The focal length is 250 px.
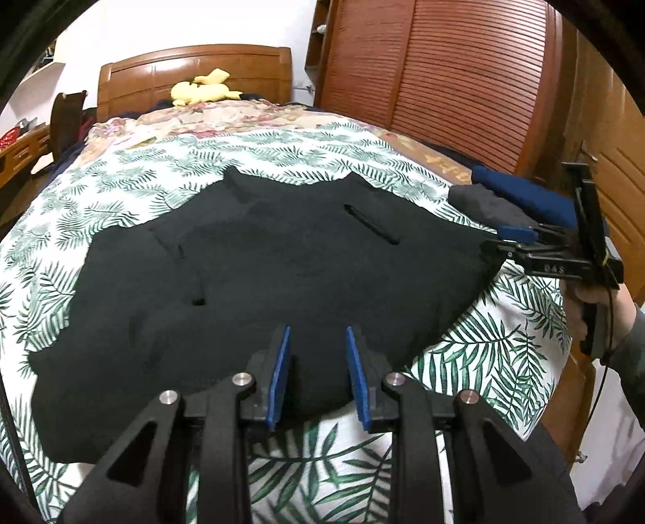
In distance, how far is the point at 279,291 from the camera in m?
0.180

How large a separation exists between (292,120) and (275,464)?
1.198 metres

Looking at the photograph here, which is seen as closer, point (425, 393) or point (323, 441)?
point (425, 393)

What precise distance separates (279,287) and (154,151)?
683 millimetres

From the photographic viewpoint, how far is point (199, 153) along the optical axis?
1.734ft

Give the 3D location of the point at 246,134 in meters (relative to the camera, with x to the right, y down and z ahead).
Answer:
(-0.255, -0.457, 0.729)

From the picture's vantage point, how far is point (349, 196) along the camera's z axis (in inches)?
13.97

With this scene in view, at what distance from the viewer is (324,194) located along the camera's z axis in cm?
34.2

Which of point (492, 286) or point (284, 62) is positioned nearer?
point (492, 286)

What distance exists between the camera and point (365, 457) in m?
0.118

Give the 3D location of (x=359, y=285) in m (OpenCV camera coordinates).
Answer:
(0.031, 0.013, 0.198)

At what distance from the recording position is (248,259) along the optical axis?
0.684 feet

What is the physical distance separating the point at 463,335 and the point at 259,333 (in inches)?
7.09

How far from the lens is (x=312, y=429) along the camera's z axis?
0.430 feet

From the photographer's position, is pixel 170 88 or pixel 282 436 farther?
pixel 170 88

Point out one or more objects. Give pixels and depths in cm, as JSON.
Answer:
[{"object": "flat black garment", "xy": [262, 274], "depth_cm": 19.5}, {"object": "leaf-print bedcover", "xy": [500, 347], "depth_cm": 18.5}, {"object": "brown wooden headboard", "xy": [194, 73], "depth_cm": 109.5}]

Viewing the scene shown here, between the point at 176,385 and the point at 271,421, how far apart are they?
8.4 cm

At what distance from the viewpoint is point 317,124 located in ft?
2.937
